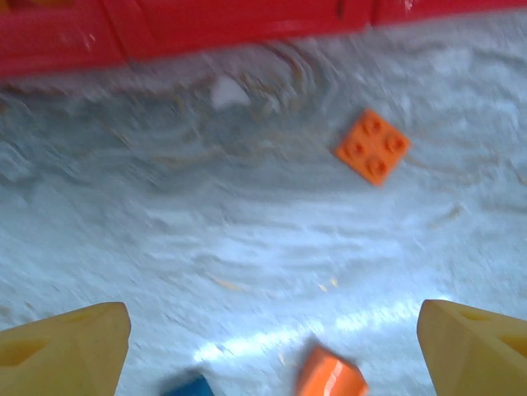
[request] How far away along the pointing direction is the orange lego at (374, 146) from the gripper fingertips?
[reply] Still 10.7 centimeters.
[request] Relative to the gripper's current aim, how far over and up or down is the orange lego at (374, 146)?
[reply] Move 5.7 centimeters right and 2.0 centimeters up.
